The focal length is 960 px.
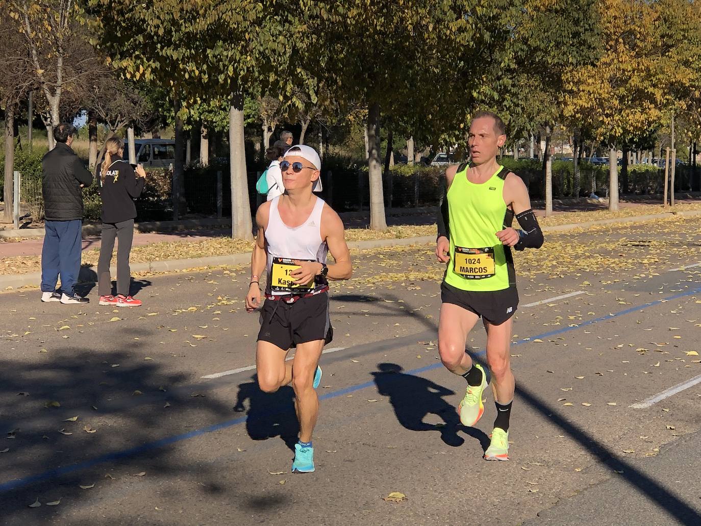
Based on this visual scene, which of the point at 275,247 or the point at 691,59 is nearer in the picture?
the point at 275,247

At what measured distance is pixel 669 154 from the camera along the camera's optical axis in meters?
36.2

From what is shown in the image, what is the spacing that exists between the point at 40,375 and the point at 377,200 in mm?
15982

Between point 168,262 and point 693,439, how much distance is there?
10.8 m

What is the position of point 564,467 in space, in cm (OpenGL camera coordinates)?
(121, -116, -543)

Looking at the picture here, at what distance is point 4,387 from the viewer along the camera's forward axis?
24.0 feet

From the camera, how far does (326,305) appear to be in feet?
17.4

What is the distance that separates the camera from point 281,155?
1230 centimetres

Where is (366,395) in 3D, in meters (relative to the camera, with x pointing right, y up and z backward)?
(0.12, -0.99, -7.14)

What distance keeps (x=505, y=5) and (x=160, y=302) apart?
12345mm

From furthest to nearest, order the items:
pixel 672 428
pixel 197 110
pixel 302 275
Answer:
1. pixel 197 110
2. pixel 672 428
3. pixel 302 275

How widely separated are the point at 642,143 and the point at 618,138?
18.6m

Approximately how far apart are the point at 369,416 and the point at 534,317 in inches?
186

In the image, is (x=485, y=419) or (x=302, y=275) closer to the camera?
(x=302, y=275)

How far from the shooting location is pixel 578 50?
89.5ft

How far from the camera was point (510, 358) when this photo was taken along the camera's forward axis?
863cm

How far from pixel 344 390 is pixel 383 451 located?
1607mm

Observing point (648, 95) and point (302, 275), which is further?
point (648, 95)

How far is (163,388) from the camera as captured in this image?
735cm

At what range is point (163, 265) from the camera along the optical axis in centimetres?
1539

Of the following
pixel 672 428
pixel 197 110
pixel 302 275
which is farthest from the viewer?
pixel 197 110

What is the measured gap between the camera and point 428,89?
22.1m

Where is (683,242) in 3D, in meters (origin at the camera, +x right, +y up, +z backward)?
(7.44, 0.47, -21.36)
